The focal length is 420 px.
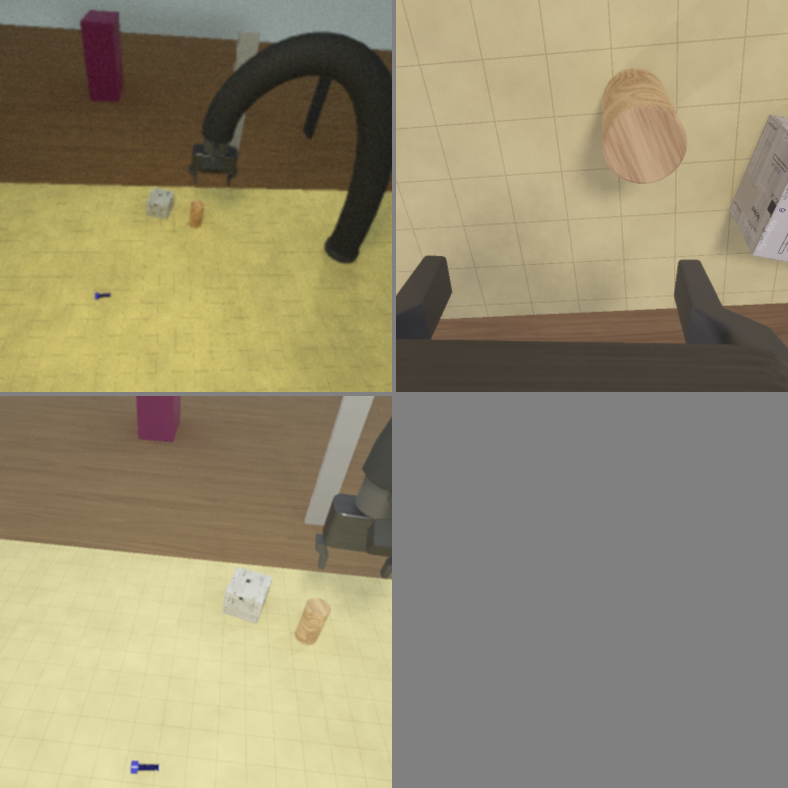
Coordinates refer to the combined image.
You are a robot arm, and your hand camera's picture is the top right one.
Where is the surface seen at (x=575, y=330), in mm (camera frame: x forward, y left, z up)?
(1248, 49, -399)

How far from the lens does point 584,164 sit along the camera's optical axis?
0.277 meters

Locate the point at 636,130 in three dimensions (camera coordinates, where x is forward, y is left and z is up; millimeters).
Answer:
(185, -20, 29)

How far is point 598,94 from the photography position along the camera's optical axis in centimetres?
25.4

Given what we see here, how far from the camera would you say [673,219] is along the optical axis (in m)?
0.296

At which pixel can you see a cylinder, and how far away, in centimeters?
(641,128), 18.5 centimeters

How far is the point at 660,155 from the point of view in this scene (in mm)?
191

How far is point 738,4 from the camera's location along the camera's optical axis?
229 millimetres

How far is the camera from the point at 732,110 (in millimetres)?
257

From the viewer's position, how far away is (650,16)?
233 mm

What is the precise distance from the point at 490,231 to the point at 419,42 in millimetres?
133

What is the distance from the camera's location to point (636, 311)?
47.49 inches

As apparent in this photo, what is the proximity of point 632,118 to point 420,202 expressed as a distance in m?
0.181

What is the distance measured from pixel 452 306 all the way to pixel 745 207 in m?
0.236
